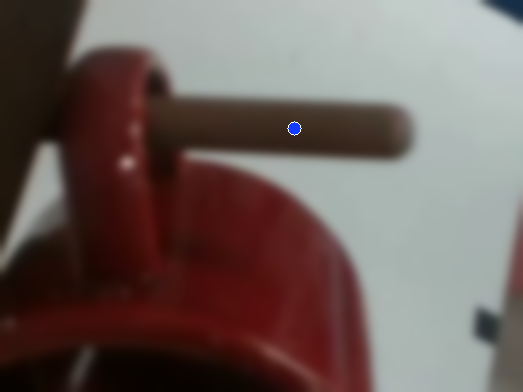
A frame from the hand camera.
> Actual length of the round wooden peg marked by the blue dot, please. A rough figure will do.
0.05 m.
